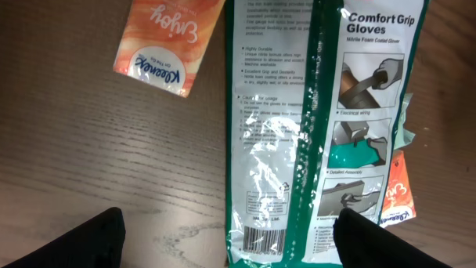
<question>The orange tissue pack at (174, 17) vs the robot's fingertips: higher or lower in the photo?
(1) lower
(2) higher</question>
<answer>(2)</answer>
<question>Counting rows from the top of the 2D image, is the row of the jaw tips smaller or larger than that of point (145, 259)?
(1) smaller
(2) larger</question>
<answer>(1)</answer>
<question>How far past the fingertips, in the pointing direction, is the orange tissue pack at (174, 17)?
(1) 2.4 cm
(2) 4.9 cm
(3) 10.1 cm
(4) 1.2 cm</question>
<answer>(3)</answer>
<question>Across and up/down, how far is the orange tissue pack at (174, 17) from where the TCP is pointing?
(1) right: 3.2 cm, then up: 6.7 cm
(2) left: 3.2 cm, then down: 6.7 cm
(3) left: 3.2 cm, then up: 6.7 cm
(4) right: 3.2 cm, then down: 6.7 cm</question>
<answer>(3)</answer>
